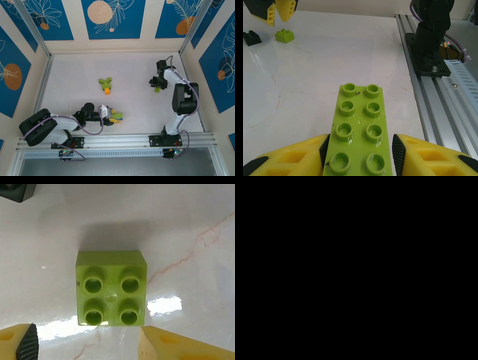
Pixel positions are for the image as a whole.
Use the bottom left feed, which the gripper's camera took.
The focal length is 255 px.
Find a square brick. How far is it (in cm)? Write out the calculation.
Pixel: (111, 286)
Edge pixels: (111, 250), (111, 326)
Size in the image = 326 - 250 = 76 px
Real size ≈ 3.6 cm
Depth = focal length · real size / size in the image = 255 · 3.6 / 76 = 12.1 cm
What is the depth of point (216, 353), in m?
0.070
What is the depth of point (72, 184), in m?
0.120
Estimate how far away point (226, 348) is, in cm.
14.3
